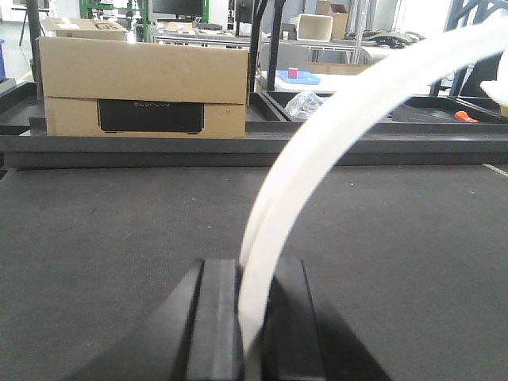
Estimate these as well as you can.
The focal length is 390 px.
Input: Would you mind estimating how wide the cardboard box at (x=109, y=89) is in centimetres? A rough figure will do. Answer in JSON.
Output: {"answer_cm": 21}
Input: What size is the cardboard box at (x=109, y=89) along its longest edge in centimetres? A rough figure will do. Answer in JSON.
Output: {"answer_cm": 44}
